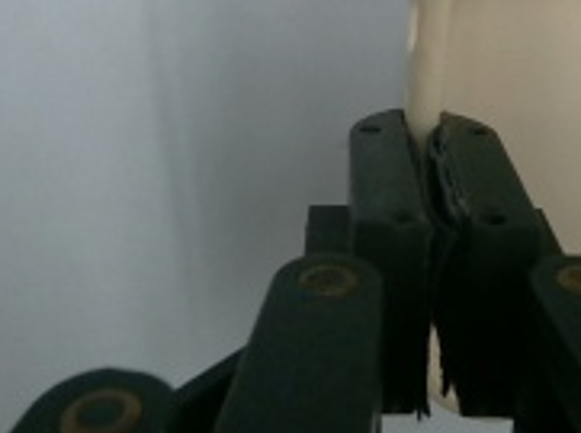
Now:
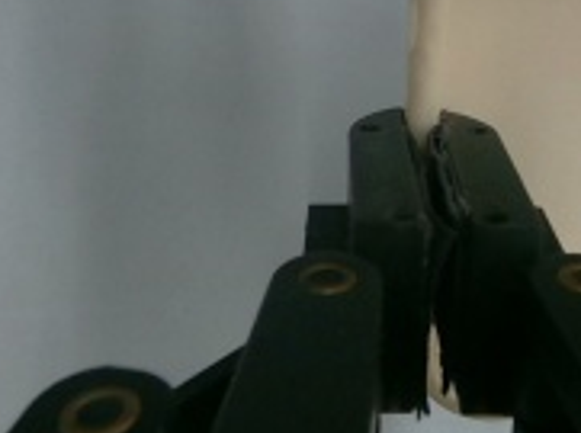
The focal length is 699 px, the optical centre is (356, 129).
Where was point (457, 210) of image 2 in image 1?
on the gripper
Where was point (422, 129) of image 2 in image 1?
on the gripper
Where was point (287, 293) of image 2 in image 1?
on the gripper
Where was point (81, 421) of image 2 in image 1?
on the gripper
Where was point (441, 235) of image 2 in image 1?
on the gripper
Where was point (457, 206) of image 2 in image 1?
on the gripper
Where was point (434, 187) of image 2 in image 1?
on the gripper
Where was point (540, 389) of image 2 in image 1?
on the gripper
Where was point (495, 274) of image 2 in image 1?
on the gripper
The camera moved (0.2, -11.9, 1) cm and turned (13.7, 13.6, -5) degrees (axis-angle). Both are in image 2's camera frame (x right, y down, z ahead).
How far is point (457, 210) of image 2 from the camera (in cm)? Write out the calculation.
Match in image 1: it moves with the camera, so can't triangulate
Depth ~ 8.0 cm
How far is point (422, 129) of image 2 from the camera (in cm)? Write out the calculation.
Match in image 1: it moves with the camera, so can't triangulate
Depth ~ 9.5 cm
